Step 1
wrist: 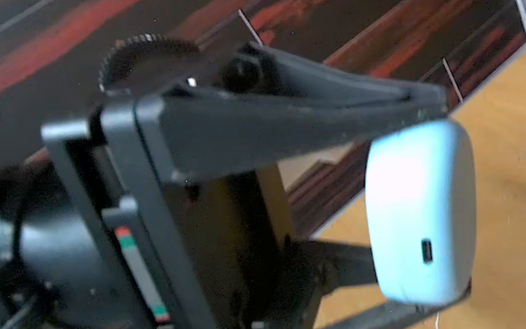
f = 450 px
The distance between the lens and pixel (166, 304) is 13.8 cm.
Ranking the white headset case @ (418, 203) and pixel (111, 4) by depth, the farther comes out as pixel (111, 4).
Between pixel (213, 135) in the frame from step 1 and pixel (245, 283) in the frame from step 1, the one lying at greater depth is pixel (245, 283) in the frame from step 1.
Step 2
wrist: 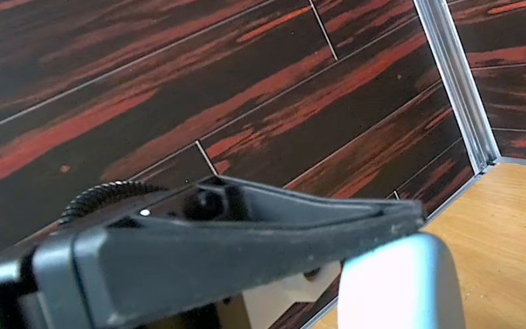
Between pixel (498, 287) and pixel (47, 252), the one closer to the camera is pixel (47, 252).
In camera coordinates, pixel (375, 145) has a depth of 71.4 cm.
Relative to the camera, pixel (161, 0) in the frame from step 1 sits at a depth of 58.6 cm.
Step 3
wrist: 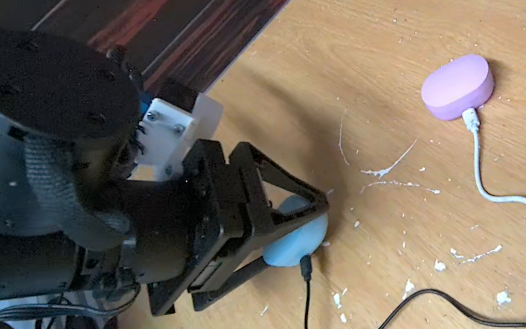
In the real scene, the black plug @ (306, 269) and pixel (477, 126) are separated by 17.0 cm, point to point.
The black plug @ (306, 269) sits 35.9 cm from the camera.
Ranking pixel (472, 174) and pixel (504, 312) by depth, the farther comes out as pixel (472, 174).
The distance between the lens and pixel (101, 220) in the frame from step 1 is 13.4 cm.
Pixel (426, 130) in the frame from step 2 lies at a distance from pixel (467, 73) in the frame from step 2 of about 11.6 cm.
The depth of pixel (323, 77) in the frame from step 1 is 14.2 cm.
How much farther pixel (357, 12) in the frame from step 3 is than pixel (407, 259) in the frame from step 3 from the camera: 20.2 cm.
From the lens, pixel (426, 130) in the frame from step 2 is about 73.8 cm away.
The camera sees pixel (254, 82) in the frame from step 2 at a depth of 64.7 cm.
